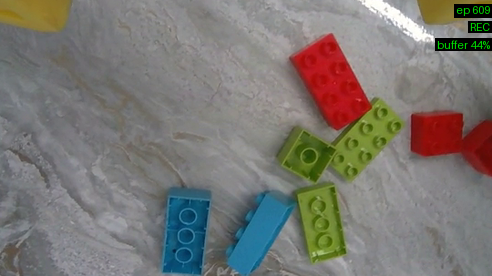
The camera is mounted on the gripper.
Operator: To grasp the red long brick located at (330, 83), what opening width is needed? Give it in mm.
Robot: ~33 millimeters
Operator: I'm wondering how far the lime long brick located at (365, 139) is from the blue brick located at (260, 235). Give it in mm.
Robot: ~110 millimeters
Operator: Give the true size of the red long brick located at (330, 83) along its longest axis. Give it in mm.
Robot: ~64 millimeters
